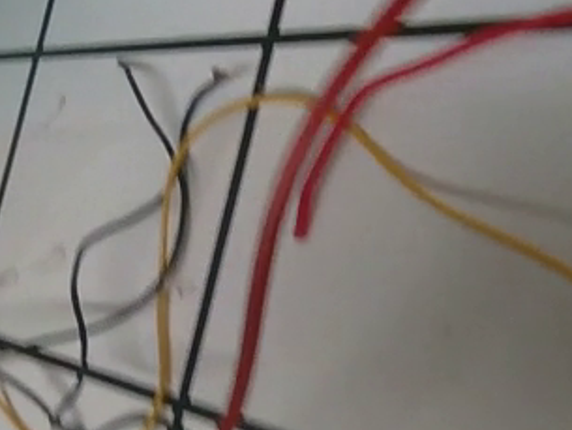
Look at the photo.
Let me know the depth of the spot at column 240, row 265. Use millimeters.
190 mm
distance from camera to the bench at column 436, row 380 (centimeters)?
15.7 cm
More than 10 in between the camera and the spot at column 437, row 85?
No
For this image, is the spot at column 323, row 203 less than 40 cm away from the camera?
Yes
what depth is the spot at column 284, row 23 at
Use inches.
8.0 in
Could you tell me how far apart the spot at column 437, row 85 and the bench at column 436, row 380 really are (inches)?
2.6 in
